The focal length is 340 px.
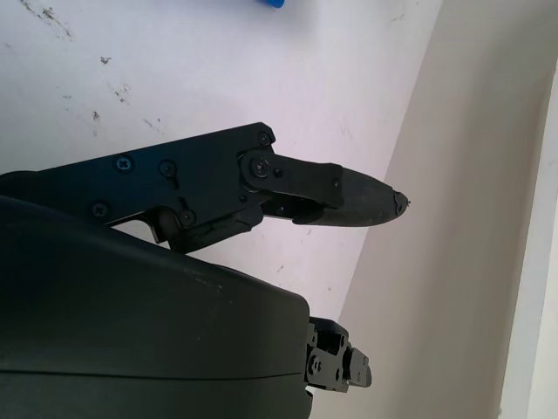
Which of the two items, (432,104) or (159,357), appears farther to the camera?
(432,104)

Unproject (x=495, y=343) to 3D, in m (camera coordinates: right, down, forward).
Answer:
(0.279, 0.177, 0.452)

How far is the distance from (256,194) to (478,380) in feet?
1.627

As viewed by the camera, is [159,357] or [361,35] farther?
[361,35]

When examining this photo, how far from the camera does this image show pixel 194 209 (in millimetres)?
78

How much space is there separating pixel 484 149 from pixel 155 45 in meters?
0.530

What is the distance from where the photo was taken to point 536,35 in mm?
587

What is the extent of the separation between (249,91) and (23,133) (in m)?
0.169

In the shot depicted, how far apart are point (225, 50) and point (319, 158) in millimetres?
177

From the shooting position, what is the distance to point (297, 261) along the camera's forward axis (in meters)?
0.423

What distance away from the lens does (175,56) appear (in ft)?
0.741

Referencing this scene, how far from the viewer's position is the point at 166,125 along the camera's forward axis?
22.6 cm

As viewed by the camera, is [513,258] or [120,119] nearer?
[120,119]

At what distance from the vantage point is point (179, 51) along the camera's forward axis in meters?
0.227

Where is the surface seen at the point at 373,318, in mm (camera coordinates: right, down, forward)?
(137, 169, 536)

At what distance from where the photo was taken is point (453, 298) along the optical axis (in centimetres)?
49.6

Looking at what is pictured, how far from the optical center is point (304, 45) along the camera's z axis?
34.2 centimetres
